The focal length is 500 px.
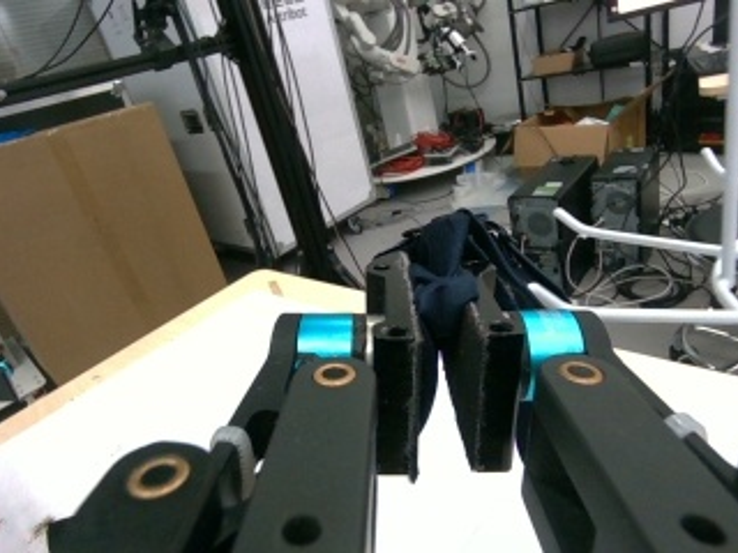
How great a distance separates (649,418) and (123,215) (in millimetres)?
2027

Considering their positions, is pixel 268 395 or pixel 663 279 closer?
pixel 268 395

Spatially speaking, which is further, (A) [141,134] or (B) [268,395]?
(A) [141,134]

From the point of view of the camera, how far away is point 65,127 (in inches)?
65.99

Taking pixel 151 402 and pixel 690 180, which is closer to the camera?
pixel 151 402

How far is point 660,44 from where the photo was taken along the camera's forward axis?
2542mm

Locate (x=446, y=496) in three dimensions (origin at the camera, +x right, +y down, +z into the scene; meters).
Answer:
(0.052, 0.150, 0.340)

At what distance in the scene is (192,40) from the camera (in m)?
1.249

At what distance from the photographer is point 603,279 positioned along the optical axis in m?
1.671

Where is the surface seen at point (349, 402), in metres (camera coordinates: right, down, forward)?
(-0.002, 0.016, 0.062)

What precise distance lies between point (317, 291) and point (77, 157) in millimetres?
1443

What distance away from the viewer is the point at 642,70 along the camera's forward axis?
2.650 m

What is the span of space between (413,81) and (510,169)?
0.778 metres

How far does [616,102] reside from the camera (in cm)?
244.0

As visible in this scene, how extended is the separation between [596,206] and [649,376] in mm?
1372

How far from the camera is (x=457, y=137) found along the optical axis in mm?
3099

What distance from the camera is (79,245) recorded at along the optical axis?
175.5 cm

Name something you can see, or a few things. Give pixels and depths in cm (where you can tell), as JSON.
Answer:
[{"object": "dark cloth", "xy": [450, 277]}, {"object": "cardboard panel", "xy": [58, 231], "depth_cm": 170.4}]
